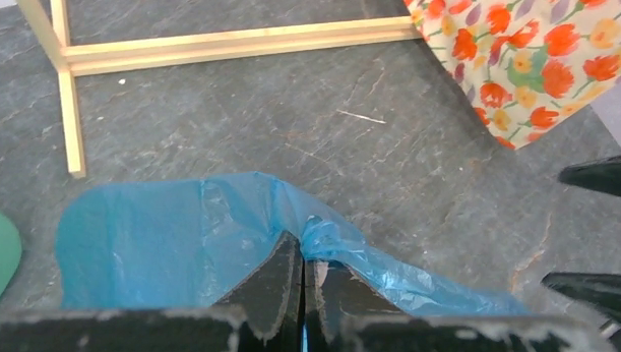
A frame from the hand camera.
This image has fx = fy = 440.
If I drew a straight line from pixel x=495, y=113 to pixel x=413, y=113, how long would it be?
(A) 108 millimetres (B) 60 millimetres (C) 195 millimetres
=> A
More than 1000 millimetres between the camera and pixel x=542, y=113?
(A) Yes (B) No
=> B
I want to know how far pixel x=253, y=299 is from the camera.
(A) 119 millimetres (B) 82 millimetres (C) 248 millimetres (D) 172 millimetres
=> B
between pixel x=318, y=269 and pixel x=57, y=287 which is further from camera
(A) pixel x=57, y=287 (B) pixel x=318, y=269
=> A
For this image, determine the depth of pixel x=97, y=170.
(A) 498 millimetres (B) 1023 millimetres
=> A
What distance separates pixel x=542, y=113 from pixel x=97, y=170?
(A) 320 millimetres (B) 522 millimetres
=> B
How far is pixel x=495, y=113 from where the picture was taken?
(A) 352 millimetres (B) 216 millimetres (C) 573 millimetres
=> C
